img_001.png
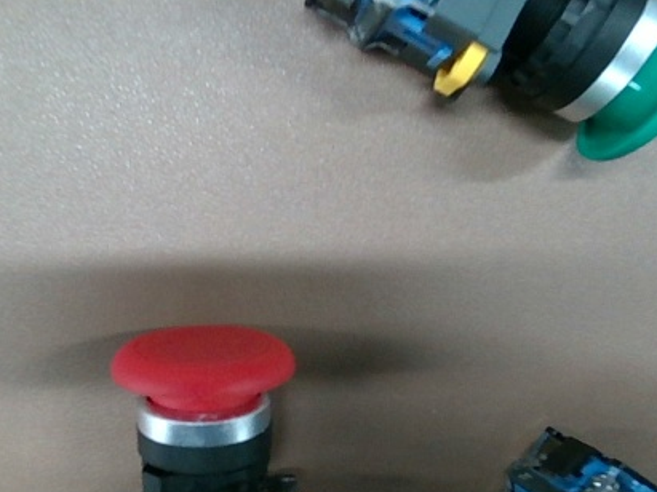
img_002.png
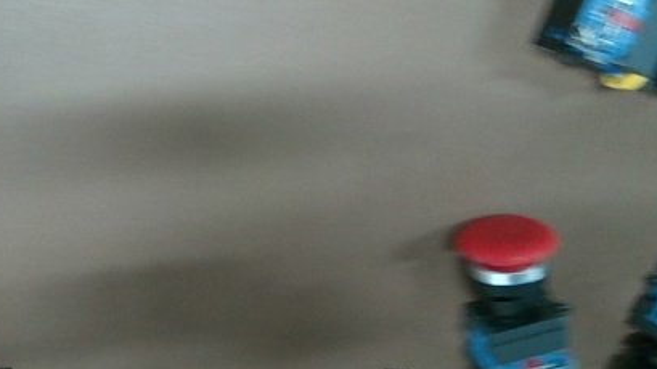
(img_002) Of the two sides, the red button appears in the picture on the right.
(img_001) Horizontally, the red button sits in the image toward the left.
